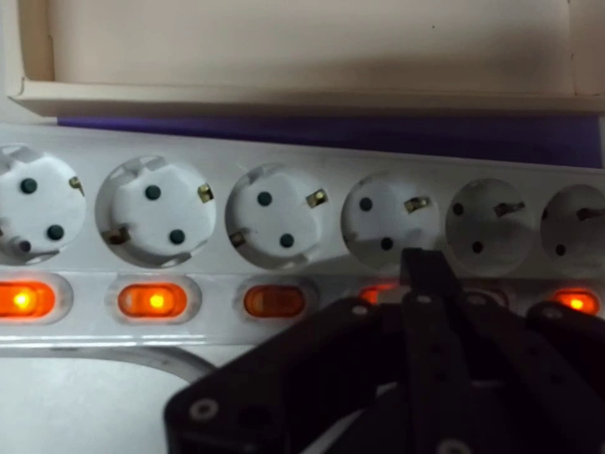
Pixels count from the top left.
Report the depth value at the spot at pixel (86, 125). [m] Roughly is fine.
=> 0.19
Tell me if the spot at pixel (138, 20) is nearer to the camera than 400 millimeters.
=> yes
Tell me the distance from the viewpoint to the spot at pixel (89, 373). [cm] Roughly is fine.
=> 20
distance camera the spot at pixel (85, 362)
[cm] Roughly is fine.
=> 20
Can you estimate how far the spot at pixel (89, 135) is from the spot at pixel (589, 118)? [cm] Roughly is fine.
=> 23
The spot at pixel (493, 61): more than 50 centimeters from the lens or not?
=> no
